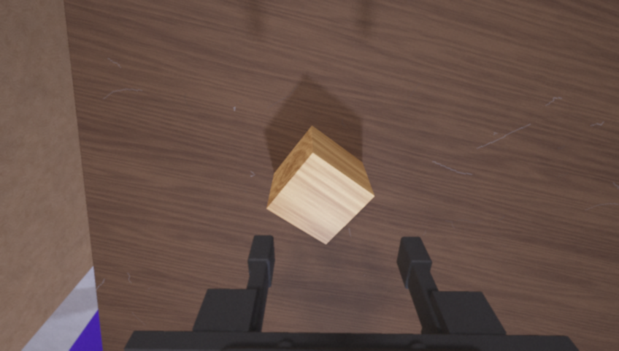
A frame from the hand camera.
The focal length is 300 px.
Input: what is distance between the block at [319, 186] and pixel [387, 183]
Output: 7.7 centimeters
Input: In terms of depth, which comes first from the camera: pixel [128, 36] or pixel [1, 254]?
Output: pixel [128, 36]
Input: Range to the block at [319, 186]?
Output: 18.3 centimeters
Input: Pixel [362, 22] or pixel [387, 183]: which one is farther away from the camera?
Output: pixel [387, 183]
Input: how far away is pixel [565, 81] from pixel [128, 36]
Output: 28.2 centimeters
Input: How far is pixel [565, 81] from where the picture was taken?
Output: 20.1 centimeters
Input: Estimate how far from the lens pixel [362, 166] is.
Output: 22.0 centimeters
